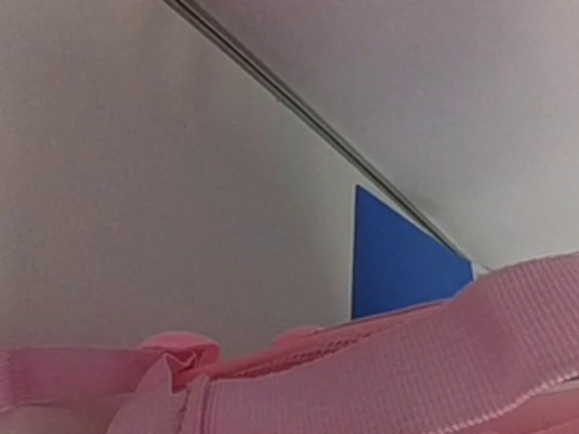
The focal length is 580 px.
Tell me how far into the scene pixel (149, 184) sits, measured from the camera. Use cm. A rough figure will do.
34

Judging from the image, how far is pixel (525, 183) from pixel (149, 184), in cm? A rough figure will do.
55

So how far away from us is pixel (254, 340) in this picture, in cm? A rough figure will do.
38

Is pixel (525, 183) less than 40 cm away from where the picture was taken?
No

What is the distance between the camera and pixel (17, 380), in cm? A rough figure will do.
23

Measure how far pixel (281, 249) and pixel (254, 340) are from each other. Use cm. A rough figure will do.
9

